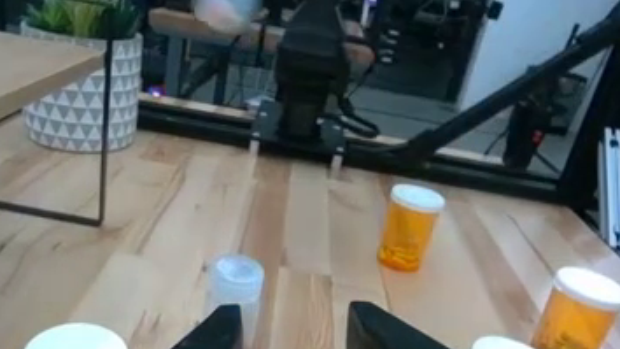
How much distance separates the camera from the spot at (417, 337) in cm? Approx. 8.8 centimetres
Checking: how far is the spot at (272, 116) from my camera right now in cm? Approx. 76.6 centimetres
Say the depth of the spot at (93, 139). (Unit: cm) Approx. 60.5 centimetres
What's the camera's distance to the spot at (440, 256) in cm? Approx. 55.4 centimetres
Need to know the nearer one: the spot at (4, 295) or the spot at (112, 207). The spot at (4, 295)
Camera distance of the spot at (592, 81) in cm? Approx. 80.0 centimetres
